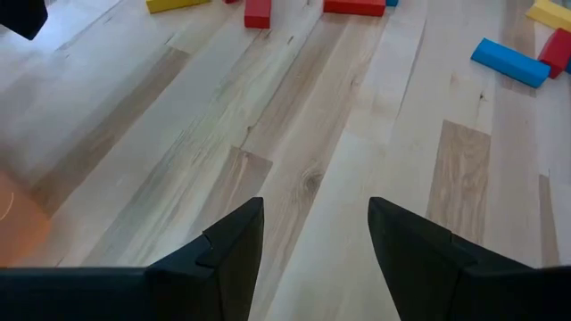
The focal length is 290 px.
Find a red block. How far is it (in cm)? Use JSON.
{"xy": [554, 57], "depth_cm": 31.6}
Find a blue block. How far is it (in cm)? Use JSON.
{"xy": [528, 70], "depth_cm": 30.4}
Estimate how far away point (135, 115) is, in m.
0.264
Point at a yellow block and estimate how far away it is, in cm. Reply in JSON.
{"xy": [551, 19], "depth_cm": 36.3}
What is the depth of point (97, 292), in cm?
3.5
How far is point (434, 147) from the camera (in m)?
0.265
